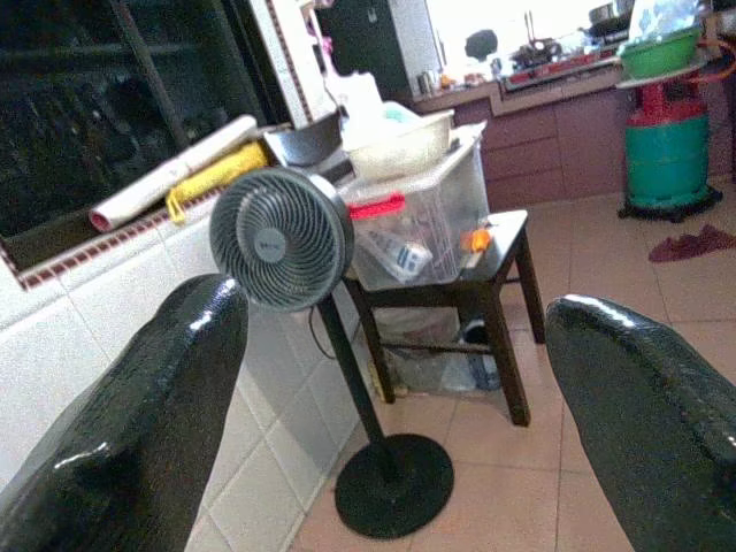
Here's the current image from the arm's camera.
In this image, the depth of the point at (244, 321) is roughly 4 inches.
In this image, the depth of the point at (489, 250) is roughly 44 inches.
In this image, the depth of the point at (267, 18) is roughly 46 inches.
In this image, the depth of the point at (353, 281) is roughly 44 inches.
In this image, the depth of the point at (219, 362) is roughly 3 inches.
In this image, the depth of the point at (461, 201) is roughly 42 inches.
